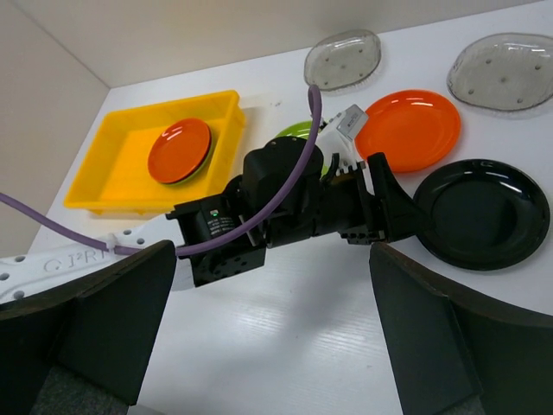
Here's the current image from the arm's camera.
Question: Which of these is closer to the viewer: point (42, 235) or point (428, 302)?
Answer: Point (428, 302).

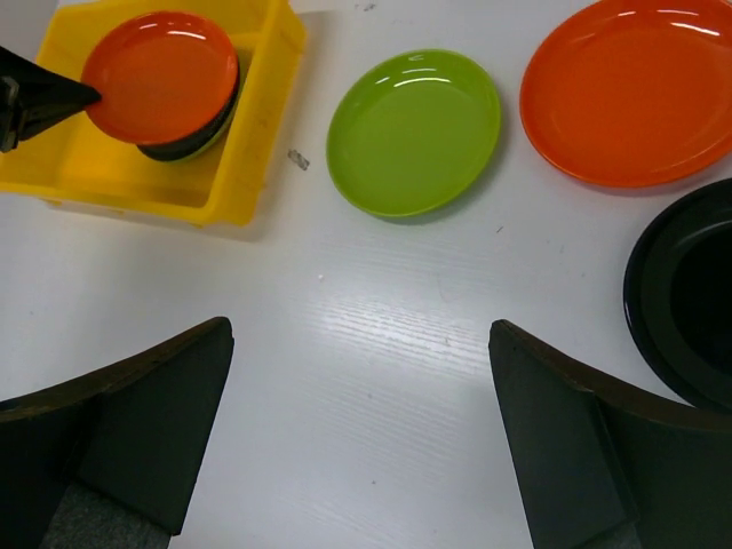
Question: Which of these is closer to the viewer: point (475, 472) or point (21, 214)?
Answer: Point (475, 472).

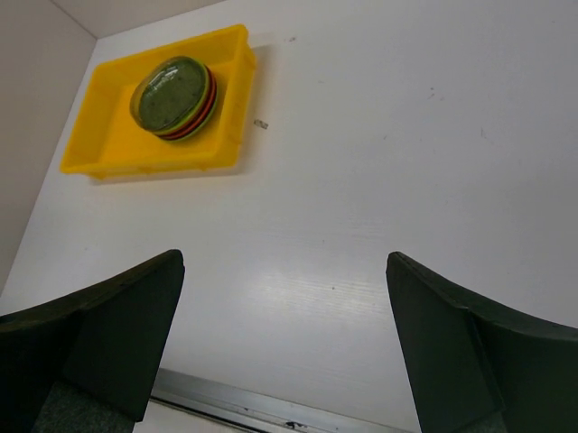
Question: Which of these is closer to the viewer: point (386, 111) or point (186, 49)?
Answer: Point (386, 111).

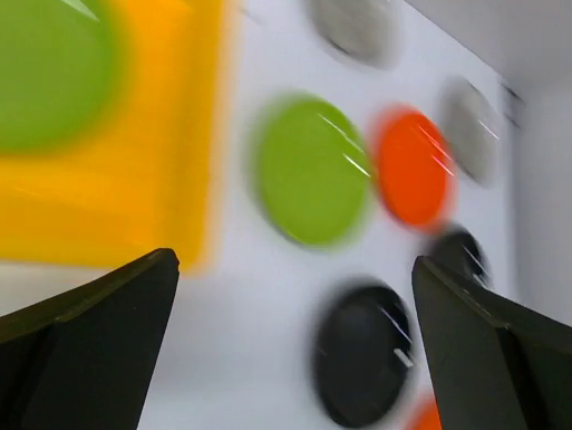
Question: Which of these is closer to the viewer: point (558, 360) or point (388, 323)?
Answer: Point (558, 360).

